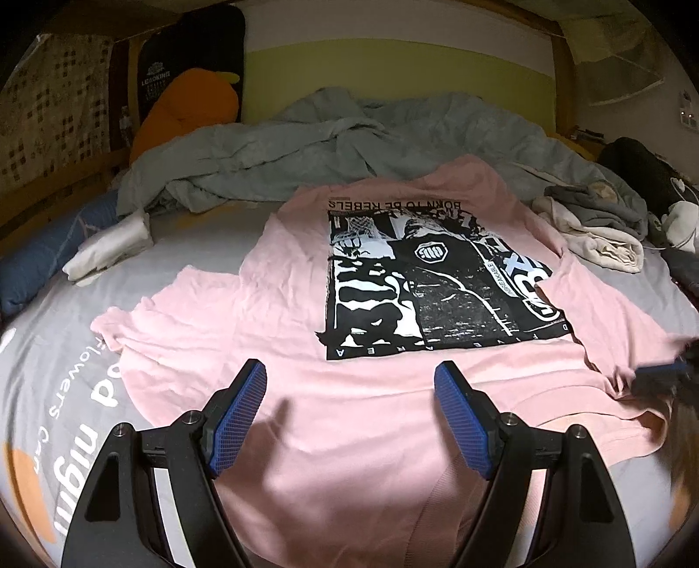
<question>If I'm looking through this camera, how far away is the orange plush at 188,105?
A: 119.7 inches
B: 42.9 inches
C: 71.7 inches
D: 25.7 inches</question>
<answer>D: 25.7 inches</answer>
<question>How far into the scene is the pink T-shirt at 271,332, counting from the camera?
A: 10.4 inches
B: 7.0 inches</question>
<answer>B: 7.0 inches</answer>
<question>Which object, the rumpled grey duvet at 350,144 or the point at 474,283, has more distance to the camera?
A: the rumpled grey duvet at 350,144
B: the point at 474,283</question>
<answer>A: the rumpled grey duvet at 350,144</answer>
